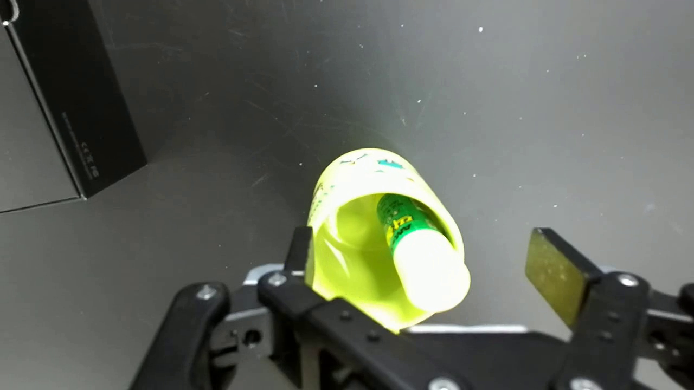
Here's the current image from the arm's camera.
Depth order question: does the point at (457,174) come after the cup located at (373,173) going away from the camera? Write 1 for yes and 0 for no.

1

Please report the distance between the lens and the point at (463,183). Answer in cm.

29.9 centimeters

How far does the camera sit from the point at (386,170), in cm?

23.3 centimeters

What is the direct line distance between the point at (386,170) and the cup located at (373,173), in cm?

1.2 centimeters

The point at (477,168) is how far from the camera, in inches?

11.6 inches

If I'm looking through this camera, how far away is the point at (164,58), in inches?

10.4 inches

